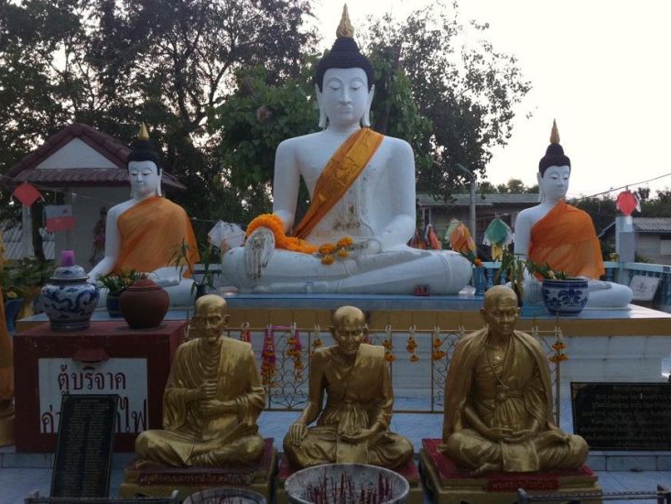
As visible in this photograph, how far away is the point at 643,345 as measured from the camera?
660 cm

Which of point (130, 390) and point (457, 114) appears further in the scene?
point (457, 114)

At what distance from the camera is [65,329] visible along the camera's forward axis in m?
5.30

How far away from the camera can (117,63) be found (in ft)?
57.6

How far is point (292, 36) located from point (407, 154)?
11547 mm

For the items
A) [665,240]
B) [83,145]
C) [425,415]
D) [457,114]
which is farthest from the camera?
[665,240]

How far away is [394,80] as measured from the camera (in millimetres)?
11834

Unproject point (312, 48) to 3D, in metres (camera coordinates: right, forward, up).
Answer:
(-0.65, 19.37, 5.78)

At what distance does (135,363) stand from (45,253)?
14408 millimetres

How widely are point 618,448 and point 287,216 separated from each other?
4908mm

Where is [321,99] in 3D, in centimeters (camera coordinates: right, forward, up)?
(-17, 855, 191)

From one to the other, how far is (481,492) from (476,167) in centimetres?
1362

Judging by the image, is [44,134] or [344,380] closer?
[344,380]

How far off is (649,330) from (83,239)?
10909 mm

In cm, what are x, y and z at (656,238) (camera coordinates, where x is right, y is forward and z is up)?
(1204, 2565, 50)

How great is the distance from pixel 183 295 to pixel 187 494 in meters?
3.77

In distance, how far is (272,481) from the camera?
435 centimetres

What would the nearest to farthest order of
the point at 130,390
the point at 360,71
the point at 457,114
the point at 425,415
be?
1. the point at 130,390
2. the point at 425,415
3. the point at 360,71
4. the point at 457,114

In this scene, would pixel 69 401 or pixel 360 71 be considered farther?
pixel 360 71

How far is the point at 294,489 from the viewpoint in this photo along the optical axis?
12.5ft

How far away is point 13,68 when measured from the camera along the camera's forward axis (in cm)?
1590

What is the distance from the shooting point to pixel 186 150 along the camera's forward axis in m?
17.3

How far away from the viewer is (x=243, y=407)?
4.29 m
